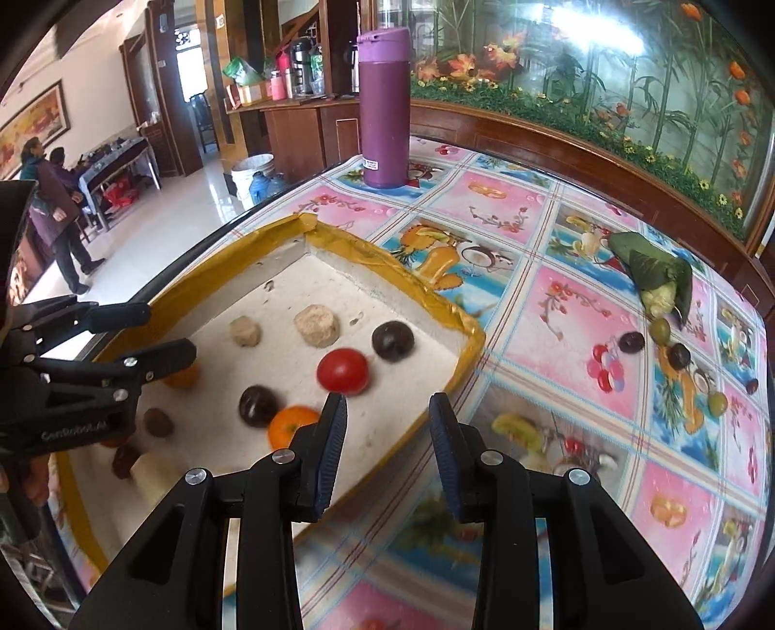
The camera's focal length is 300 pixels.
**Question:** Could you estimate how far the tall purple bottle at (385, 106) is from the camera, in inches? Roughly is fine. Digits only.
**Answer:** 11

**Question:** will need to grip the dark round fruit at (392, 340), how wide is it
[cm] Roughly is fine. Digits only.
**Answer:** 3

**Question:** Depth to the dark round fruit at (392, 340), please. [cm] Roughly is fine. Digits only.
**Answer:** 19

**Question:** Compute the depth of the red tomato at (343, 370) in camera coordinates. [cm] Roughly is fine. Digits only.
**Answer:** 17

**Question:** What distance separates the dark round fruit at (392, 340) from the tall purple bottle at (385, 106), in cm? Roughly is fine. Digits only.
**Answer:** 29

